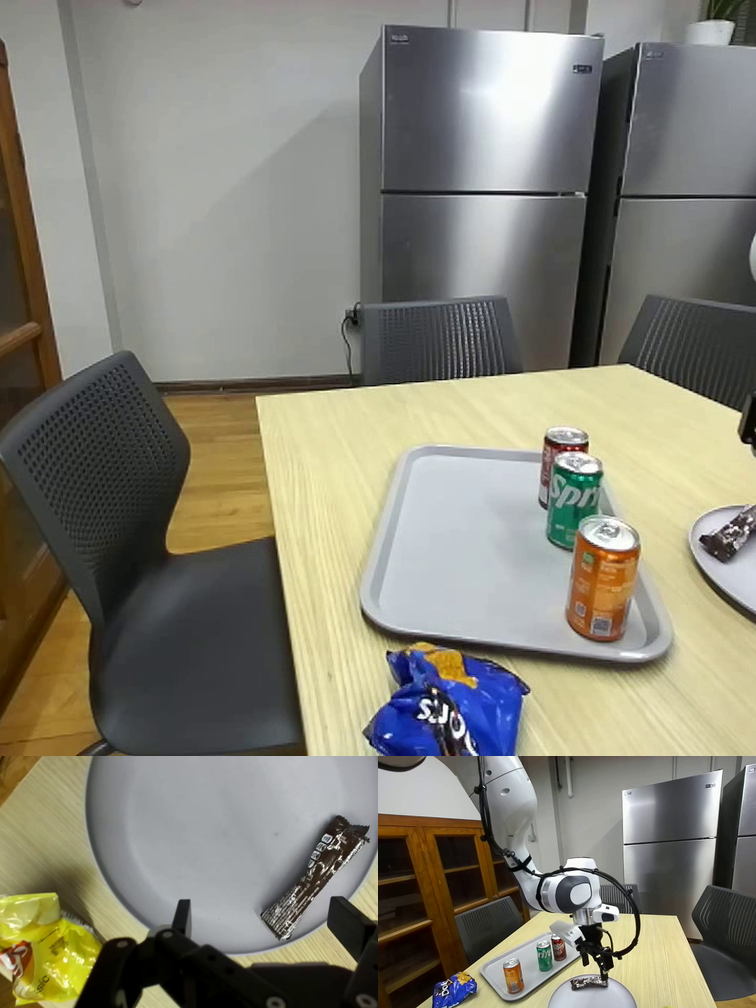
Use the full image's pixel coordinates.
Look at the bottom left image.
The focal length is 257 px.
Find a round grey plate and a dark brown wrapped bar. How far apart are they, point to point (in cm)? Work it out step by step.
Round grey plate: pixel (203, 843), depth ~ 25.0 cm
Dark brown wrapped bar: pixel (317, 875), depth ~ 24.0 cm
Difference across the image ~ 11.2 cm
Depth difference = 25.0 - 24.0 = 1.0 cm
Straight-line distance = sqrt(difference across the image**2 + depth difference**2) = sqrt(11.2**2 + 1.0**2) = 11.2 cm
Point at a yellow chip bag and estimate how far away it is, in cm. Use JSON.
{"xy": [55, 945], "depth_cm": 26.2}
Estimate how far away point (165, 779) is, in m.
0.235
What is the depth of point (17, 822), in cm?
26.4
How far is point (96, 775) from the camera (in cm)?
23.5
